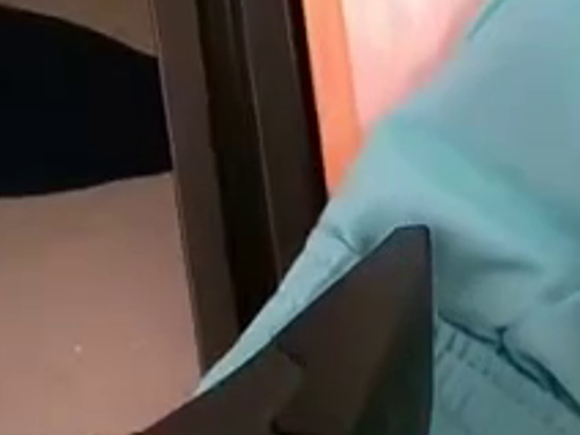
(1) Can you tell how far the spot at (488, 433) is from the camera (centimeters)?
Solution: 11.5 centimeters
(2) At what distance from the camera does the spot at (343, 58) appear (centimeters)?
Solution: 12.1 centimeters
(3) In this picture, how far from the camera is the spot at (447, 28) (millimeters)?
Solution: 118 millimeters
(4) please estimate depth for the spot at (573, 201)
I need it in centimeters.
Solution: 11.1 centimeters
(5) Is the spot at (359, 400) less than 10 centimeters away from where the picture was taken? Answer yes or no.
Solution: yes
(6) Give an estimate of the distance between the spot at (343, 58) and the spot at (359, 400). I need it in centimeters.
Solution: 6.4 centimeters
